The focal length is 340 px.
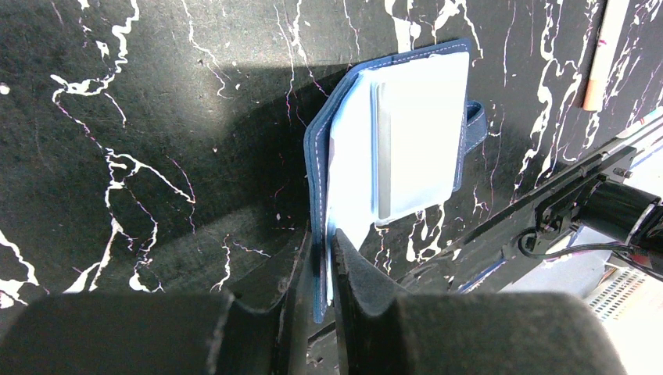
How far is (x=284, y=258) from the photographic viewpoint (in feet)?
0.337

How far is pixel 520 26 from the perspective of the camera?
0.221 meters

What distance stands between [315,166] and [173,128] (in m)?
0.060

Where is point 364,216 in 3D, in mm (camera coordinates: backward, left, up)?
(-196, -23, -15)

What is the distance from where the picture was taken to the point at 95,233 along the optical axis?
13.8cm

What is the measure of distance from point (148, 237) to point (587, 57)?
0.356m

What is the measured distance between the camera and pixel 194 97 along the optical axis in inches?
5.34

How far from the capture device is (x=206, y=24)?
4.99 inches

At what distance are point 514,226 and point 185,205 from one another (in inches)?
13.20

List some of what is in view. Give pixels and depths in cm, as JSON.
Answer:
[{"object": "navy card holder", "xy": [406, 133], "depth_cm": 18.8}]

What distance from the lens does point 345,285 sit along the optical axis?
0.084 metres

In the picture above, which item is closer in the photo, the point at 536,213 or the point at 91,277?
the point at 91,277

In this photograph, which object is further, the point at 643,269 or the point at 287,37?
the point at 643,269

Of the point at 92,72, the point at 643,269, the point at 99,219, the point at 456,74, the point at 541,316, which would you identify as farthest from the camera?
the point at 643,269

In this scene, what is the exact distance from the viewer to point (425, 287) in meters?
0.312

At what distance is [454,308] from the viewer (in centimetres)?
3.3

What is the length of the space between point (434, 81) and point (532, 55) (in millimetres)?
115

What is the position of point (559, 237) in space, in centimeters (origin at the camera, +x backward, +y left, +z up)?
(-42.0, -29.4, -5.8)
